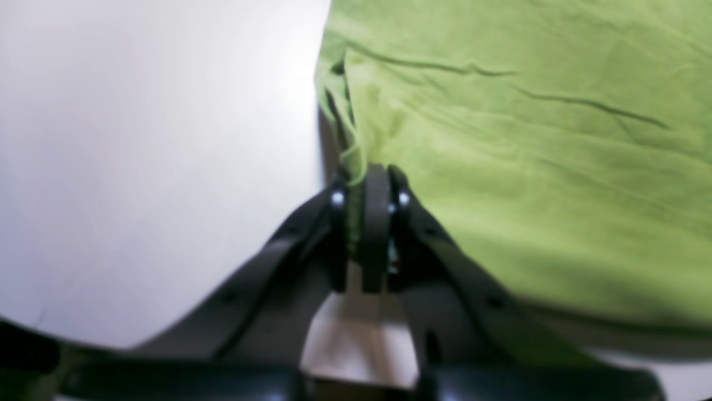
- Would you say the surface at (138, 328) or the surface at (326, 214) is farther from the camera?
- The surface at (138, 328)
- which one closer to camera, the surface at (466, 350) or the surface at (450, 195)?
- The surface at (466, 350)
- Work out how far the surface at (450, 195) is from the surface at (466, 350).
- About 0.104 m
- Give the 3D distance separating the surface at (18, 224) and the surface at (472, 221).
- About 0.242 m
